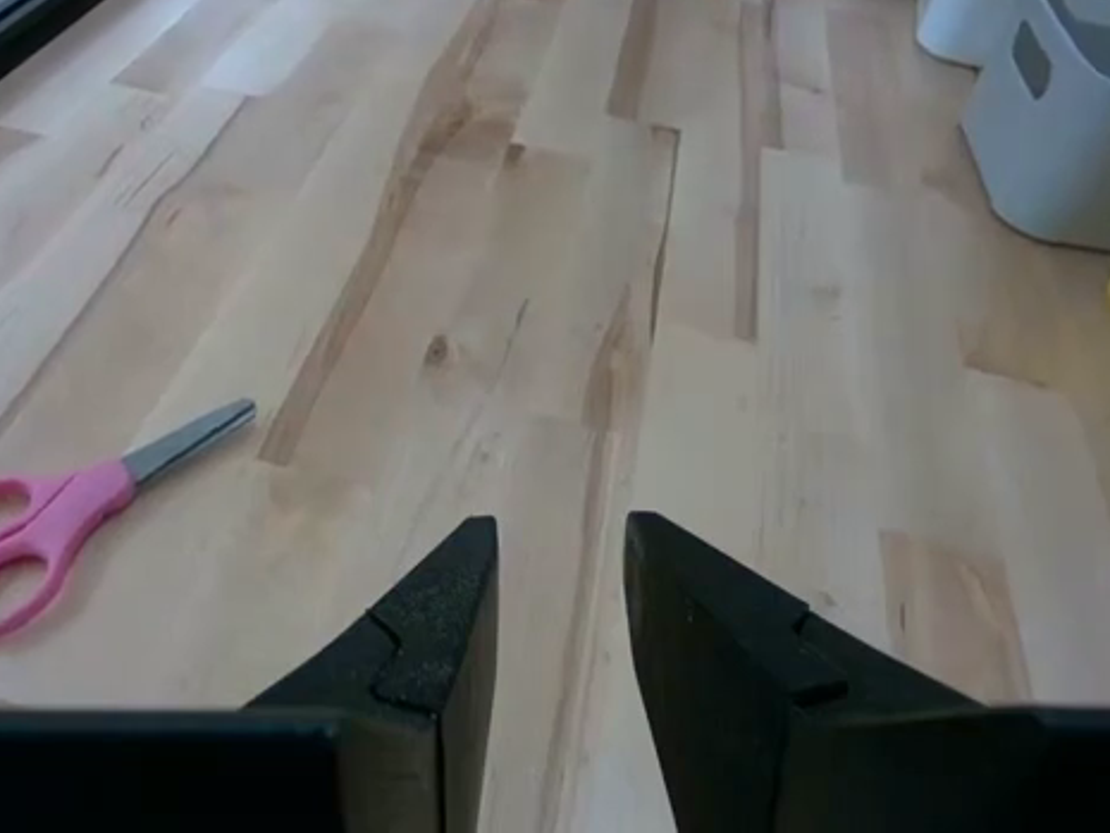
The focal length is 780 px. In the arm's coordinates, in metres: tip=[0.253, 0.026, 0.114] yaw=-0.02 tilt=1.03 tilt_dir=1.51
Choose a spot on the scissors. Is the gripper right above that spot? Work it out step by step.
Scissors: pixel (72, 500)
Spot straight below the gripper: (497, 781)
Offset right in the picture ≈ -0.139 m
Offset up in the picture ≈ 0.081 m
Picture right, in the arm's axes = (cos(yaw), sin(yaw)) = (cos(-0.02), sin(-0.02)) = (1.000, -0.020)
Picture up, in the arm's axes = (-sin(yaw), cos(yaw)) = (0.020, 1.000)
Move = offset right · picture right + offset up · picture up = -0.139 · (1.000, -0.020) + 0.081 · (0.020, 1.000) = (-0.137, 0.084) m
Goal = tip + move = (0.253, 0.026) + (-0.137, 0.084) = (0.116, 0.110) m
Length of the move = √((-0.137)² + 0.084²) = 0.161 m
Lined up (within 0.02 m)? 0.161 ≥ 0.02, so no
